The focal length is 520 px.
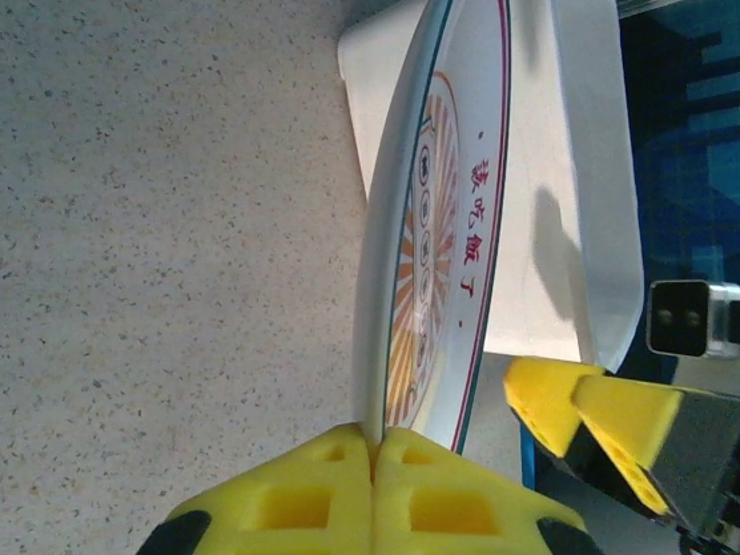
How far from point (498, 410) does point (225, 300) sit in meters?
0.45

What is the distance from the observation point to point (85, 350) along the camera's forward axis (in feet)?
0.83

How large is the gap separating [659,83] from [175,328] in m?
0.69

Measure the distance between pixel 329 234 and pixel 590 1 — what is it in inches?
12.63

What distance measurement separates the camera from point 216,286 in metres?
0.32

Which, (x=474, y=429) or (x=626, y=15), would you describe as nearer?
(x=474, y=429)

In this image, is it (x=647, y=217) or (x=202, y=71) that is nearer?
(x=202, y=71)

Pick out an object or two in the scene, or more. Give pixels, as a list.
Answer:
- sunburst plate [438, 217]

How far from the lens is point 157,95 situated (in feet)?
0.95

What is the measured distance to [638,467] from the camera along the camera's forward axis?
0.21m

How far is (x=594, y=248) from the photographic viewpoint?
1.716 feet

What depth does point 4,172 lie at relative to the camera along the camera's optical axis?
226mm

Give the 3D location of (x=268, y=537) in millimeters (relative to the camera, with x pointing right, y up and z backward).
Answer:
(-12, -29, -59)

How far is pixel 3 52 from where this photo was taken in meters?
0.23

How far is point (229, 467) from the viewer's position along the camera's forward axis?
0.32 metres

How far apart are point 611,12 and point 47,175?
474 millimetres

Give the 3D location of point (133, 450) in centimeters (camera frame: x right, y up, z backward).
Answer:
(-12.4, -9.1, -27.0)

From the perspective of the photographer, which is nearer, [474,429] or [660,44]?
[474,429]
